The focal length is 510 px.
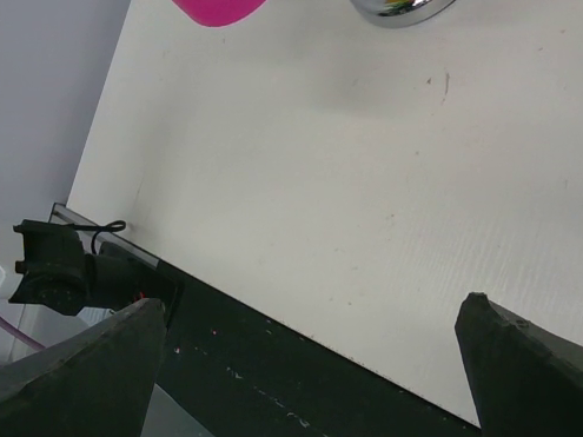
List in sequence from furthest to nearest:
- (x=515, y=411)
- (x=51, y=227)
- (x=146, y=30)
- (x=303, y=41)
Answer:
(x=146, y=30)
(x=51, y=227)
(x=303, y=41)
(x=515, y=411)

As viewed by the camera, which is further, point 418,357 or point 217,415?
point 217,415

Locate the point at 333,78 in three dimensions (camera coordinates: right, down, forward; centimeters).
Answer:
(4.1, -13.3, 48.9)

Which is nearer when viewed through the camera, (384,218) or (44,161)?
(384,218)

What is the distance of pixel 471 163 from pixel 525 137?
0.134 feet

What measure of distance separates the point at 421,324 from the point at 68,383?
1.021 ft

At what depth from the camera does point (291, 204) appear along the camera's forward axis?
48.9 centimetres

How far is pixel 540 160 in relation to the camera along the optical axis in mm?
337

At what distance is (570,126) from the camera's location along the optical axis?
329 millimetres

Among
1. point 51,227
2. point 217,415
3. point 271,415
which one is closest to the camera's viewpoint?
point 271,415

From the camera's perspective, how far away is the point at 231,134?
22.81 inches

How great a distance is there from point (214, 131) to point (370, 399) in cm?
35.9

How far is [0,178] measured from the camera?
81.7 centimetres

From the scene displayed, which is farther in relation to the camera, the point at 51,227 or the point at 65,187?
the point at 65,187

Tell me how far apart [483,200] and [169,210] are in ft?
1.304

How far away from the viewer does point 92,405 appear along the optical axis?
10.2cm

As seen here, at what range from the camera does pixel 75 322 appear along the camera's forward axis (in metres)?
0.709

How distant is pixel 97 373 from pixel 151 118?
2.134 ft

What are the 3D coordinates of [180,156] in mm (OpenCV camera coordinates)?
(-136, -76, 641)

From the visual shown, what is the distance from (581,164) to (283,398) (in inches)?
11.80

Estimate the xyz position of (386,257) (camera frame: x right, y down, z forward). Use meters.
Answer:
(0.077, 0.031, 0.402)

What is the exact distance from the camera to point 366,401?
0.384 metres

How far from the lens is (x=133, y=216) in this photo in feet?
2.259
